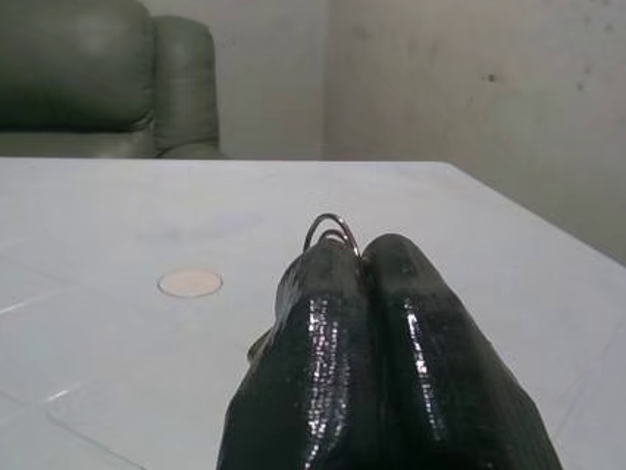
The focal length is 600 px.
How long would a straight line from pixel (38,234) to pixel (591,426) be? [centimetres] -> 47.6 cm
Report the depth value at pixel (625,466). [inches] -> 12.4 in
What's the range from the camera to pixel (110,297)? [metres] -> 0.448 m
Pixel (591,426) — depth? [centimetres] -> 34.4 cm
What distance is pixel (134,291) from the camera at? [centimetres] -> 46.0 cm
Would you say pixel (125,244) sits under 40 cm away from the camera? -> No
